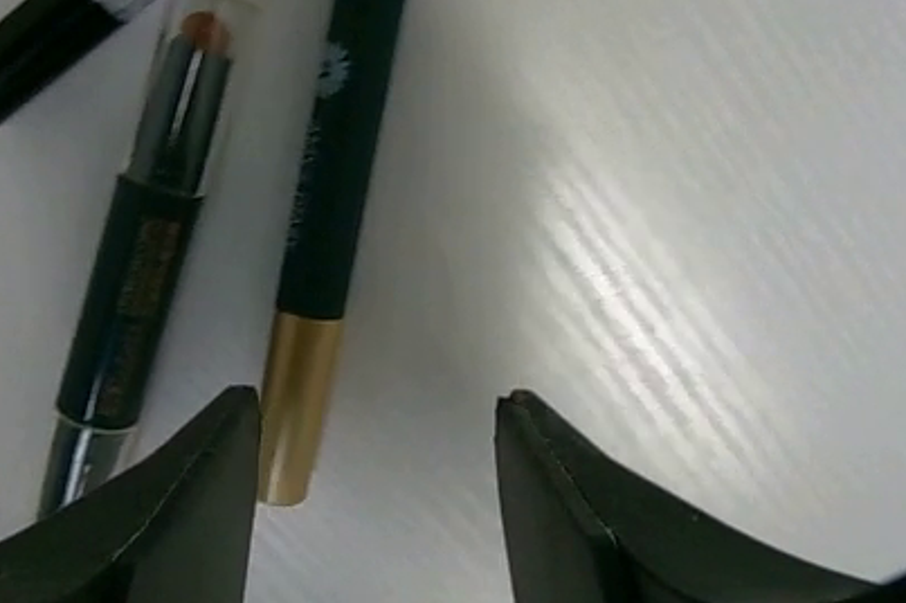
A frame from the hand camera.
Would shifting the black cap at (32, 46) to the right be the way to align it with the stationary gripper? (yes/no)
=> yes
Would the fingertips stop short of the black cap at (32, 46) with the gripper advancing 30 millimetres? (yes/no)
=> yes
